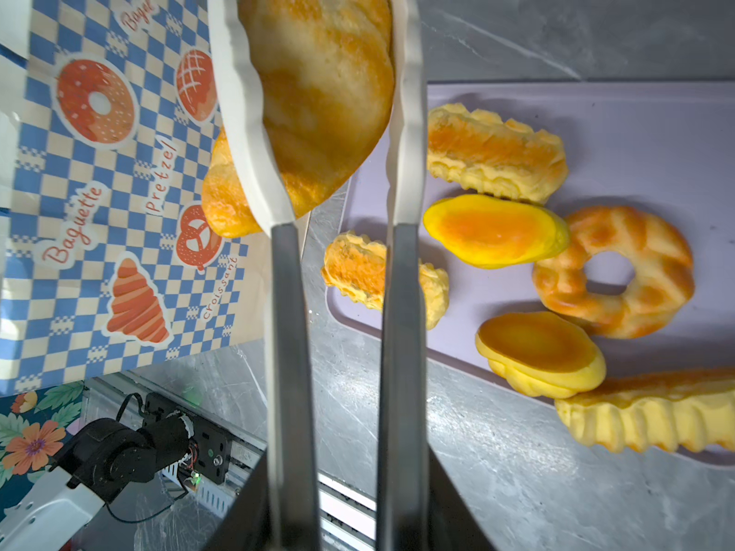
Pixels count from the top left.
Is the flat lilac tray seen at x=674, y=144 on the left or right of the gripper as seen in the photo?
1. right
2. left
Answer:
1
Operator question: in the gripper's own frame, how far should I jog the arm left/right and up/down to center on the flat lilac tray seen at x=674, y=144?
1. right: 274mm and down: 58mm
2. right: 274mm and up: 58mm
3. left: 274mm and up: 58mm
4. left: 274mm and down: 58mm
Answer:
2
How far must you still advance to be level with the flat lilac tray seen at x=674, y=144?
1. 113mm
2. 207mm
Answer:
2
